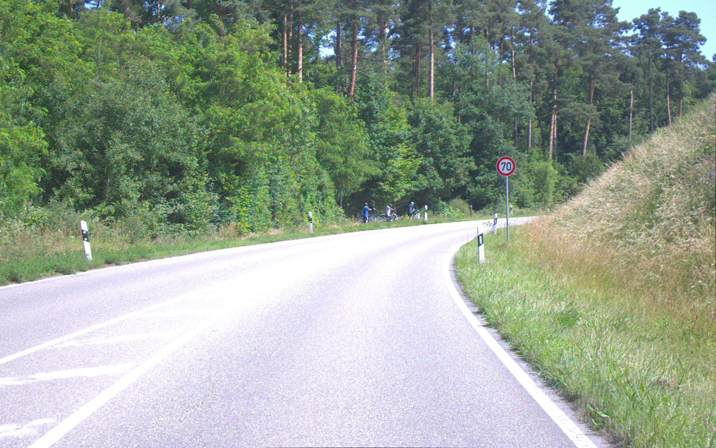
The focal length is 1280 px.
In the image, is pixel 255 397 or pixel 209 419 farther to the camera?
pixel 255 397

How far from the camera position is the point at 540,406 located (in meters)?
9.77

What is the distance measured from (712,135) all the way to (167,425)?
100 ft

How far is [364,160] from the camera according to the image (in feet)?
262

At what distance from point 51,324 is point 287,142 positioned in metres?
41.8

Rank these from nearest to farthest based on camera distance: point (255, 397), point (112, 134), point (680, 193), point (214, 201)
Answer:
point (255, 397)
point (680, 193)
point (112, 134)
point (214, 201)

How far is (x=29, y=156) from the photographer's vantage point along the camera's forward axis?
133 feet

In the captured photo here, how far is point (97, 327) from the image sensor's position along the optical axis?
15.2m

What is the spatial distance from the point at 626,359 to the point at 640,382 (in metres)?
1.89

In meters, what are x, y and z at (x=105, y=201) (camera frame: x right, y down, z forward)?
(-9.02, -0.67, 46.07)

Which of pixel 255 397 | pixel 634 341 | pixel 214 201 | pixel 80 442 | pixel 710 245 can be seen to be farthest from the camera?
pixel 214 201

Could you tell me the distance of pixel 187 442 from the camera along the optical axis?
26.6 ft

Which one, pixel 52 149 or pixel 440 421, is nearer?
pixel 440 421

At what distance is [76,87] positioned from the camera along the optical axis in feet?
153

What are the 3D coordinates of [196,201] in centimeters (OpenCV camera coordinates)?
(-628, -69, 5041)

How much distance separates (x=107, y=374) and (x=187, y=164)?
39266 millimetres

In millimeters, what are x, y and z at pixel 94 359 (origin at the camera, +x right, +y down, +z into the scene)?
(-2490, 1325, 12180)

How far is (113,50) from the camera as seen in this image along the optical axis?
49594mm

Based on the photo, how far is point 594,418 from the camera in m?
8.95

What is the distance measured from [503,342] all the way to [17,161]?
2623cm

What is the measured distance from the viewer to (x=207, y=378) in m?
11.0

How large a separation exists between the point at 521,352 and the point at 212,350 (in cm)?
318

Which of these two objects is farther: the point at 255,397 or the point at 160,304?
the point at 160,304
